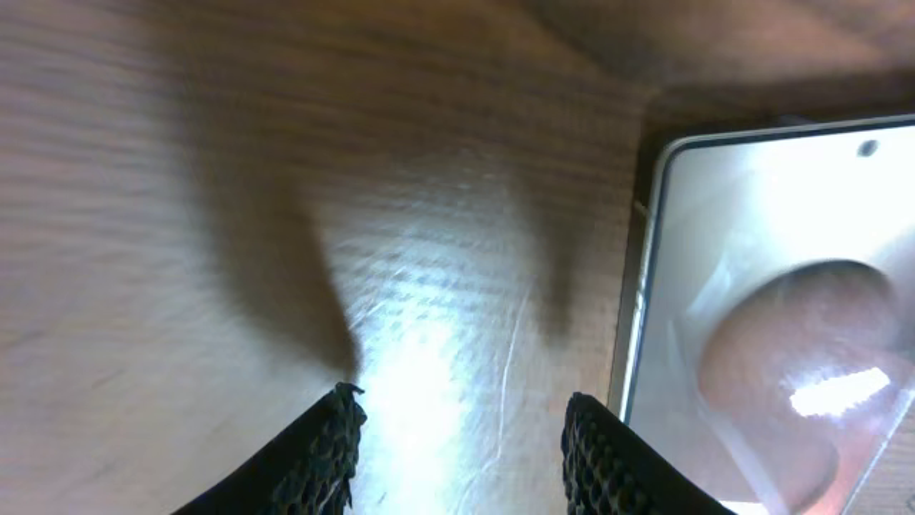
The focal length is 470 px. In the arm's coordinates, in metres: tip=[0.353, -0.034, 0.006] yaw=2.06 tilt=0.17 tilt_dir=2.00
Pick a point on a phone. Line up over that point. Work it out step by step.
Phone: at (774, 286)
Spot straight below the gripper: (448, 382)
Offset right in the image ≈ 0.075 m
Offset up in the image ≈ 0.020 m
Image right, in the arm's axes = (cos(yaw), sin(yaw)) = (cos(2.06), sin(2.06)) = (-0.470, 0.883)
Image up, in the arm's axes = (-sin(yaw), cos(yaw)) = (-0.883, -0.470)
Move = offset right × image right + offset up × image up = 0.075 × (-0.470, 0.883) + 0.020 × (-0.883, -0.470) = (-0.053, 0.057) m
Target = tip + move = (0.353, -0.034) + (-0.053, 0.057) = (0.300, 0.023) m
Distance to move = √((-0.053)² + 0.057²) = 0.078 m
Lined up already (within 0.02 m)? 0.078 ≥ 0.02, so no
